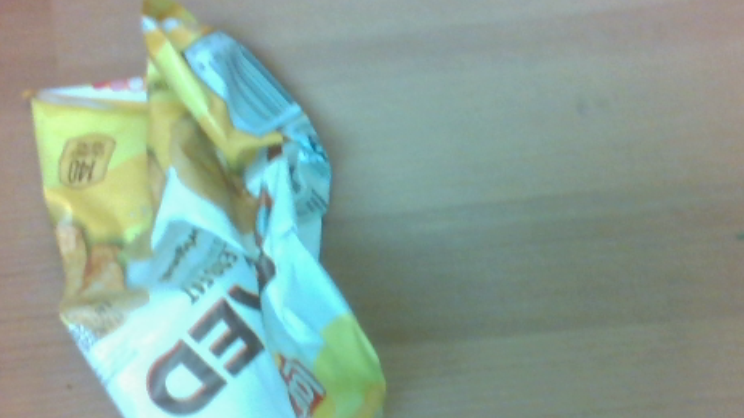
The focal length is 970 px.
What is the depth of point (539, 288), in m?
0.311
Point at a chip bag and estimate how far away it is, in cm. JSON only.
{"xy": [187, 174], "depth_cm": 26.1}
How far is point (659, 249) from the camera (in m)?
0.310
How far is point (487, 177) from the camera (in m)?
0.311
